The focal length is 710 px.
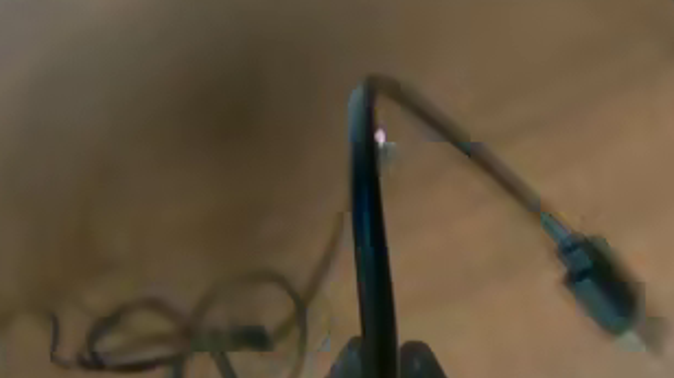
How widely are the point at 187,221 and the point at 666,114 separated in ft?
1.12

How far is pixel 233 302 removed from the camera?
1.664 feet

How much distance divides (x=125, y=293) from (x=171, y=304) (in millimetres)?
50

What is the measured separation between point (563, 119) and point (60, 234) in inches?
17.04

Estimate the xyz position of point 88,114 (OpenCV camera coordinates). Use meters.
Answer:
(-0.207, -0.064, 0.610)

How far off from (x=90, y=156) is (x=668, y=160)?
45.0cm

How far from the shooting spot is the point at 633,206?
35.7 centimetres

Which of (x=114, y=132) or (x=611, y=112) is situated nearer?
(x=611, y=112)

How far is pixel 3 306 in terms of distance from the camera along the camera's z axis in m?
0.66

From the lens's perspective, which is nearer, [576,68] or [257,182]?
[576,68]

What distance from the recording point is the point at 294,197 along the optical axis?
482 millimetres

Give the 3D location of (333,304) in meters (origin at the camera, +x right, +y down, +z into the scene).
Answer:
(-0.001, 0.072, 0.460)

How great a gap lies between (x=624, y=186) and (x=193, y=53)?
33.3 centimetres

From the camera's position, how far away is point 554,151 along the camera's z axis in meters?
0.38

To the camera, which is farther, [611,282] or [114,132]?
[114,132]

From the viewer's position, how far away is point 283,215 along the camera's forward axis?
1.596 ft

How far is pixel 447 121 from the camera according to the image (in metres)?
0.42

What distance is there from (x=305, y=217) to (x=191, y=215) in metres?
0.10

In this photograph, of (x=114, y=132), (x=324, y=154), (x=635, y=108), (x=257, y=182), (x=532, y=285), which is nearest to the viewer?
(x=635, y=108)

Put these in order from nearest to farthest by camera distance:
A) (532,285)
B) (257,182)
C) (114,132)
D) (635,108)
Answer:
1. (635,108)
2. (532,285)
3. (257,182)
4. (114,132)

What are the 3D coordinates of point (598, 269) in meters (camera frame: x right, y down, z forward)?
(0.137, 0.042, 0.367)

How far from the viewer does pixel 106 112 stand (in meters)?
0.60

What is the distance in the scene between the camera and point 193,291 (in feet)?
1.73
